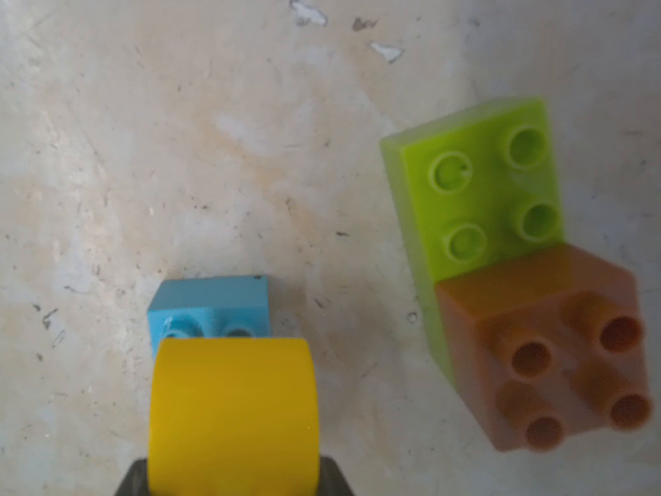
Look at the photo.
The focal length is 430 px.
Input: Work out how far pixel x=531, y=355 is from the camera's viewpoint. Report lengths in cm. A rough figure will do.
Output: 10 centimeters
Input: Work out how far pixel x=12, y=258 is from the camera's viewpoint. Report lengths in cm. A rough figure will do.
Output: 11 centimeters
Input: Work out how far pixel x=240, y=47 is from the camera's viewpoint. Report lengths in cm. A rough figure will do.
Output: 11 centimeters
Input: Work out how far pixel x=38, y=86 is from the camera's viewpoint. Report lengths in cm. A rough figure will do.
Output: 10 centimeters
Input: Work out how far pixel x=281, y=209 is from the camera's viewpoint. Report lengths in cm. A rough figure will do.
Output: 12 centimeters
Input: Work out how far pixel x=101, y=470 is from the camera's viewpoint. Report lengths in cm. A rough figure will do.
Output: 14 centimeters
